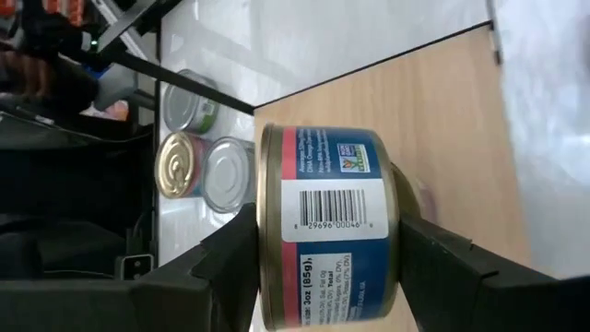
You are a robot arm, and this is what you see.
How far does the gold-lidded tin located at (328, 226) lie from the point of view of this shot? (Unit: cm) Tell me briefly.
The camera is 8.3 centimeters from the gold-lidded tin located at (328, 226).
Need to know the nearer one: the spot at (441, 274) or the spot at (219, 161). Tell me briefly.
That's the spot at (441, 274).
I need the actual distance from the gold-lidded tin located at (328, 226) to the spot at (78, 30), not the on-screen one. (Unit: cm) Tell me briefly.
Somewhere around 77.3 centimeters.
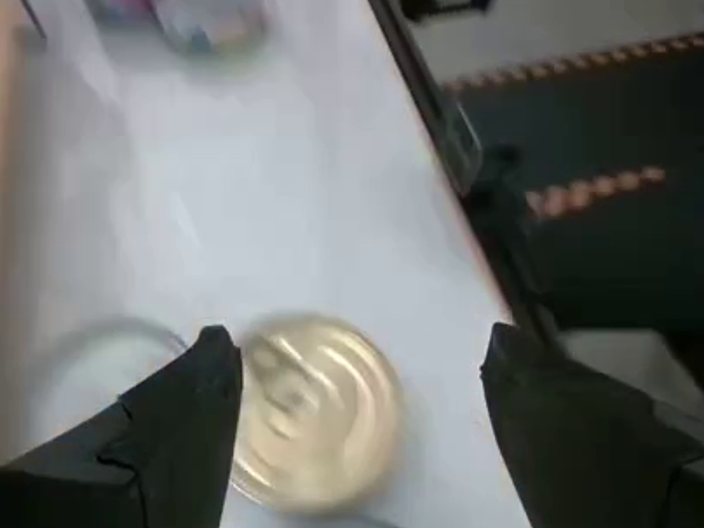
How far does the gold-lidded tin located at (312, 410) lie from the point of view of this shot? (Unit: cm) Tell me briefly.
The camera is 24.6 centimeters from the gold-lidded tin located at (312, 410).
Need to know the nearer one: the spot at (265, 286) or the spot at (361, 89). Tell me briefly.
That's the spot at (265, 286).
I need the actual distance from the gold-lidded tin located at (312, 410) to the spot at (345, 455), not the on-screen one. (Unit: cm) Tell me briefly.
Somewhere around 2.4 centimeters.
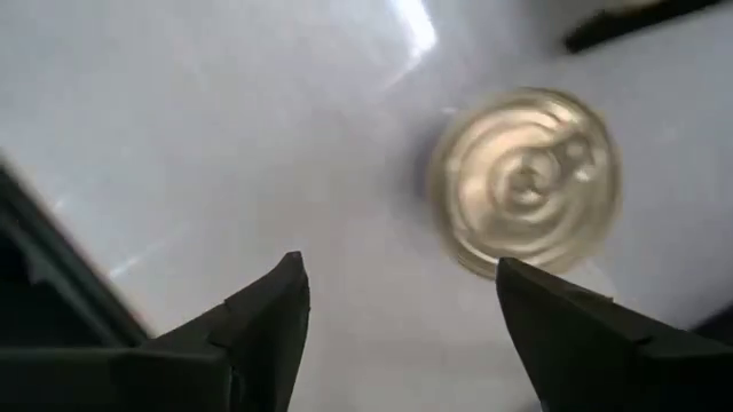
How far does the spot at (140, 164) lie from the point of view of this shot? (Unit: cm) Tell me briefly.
The camera is 17.8 centimeters from the spot at (140, 164).
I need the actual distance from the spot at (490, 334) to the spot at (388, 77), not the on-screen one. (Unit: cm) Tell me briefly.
Somewhere around 15.2 centimeters.
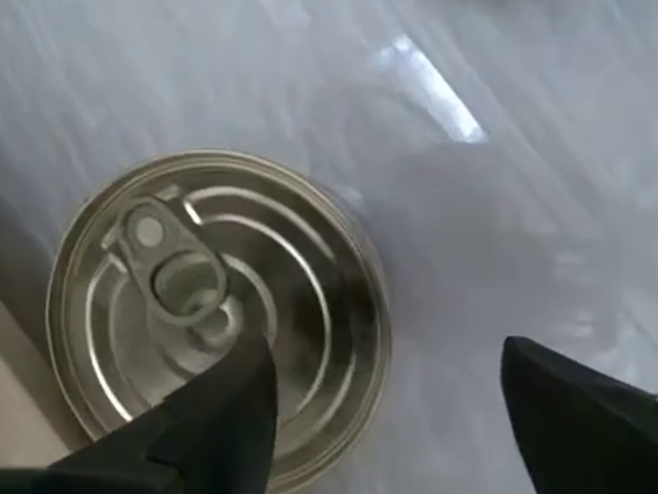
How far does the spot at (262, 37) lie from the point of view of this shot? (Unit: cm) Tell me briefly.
The camera is 16.2 centimeters from the spot at (262, 37).
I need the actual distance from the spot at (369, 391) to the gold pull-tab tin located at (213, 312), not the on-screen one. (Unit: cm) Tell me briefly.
Somewhere around 3.8 centimeters.
